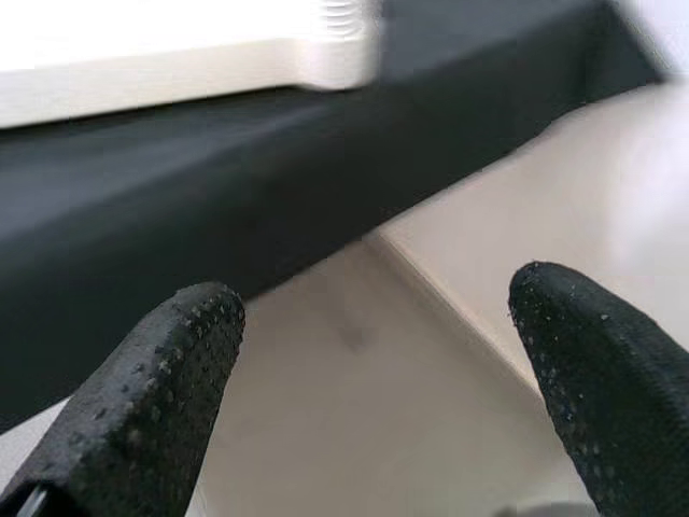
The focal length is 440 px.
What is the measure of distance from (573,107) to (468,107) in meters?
0.14

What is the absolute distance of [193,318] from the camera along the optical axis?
78 mm

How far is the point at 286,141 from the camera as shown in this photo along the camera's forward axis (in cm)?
25.8

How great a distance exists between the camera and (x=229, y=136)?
0.829ft

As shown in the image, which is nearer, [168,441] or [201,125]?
[168,441]

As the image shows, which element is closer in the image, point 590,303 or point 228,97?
point 590,303

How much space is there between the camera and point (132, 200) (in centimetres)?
22.1

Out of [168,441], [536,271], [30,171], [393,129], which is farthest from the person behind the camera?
[393,129]

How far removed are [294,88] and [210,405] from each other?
0.25 m

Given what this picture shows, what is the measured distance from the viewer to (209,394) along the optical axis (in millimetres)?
81

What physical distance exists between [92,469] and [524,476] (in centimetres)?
93.2

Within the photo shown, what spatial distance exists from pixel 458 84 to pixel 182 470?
12.02 inches

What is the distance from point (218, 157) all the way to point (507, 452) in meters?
0.83

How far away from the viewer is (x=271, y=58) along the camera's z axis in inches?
10.63

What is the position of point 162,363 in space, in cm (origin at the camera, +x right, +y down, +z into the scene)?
(-2.8, 1.6, 6.6)

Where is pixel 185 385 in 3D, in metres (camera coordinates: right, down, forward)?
(-0.026, 0.021, 0.070)

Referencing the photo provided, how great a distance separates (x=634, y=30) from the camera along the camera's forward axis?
42.2 centimetres

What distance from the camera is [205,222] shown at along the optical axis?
0.765 feet

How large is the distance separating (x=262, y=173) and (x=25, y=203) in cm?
11.6

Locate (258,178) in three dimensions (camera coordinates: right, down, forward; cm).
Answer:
(-5.0, -4.4, 24.6)

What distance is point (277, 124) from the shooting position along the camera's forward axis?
26.1 cm

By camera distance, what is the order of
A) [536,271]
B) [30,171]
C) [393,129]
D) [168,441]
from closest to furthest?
[168,441] → [536,271] → [30,171] → [393,129]

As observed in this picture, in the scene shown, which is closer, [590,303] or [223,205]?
[590,303]
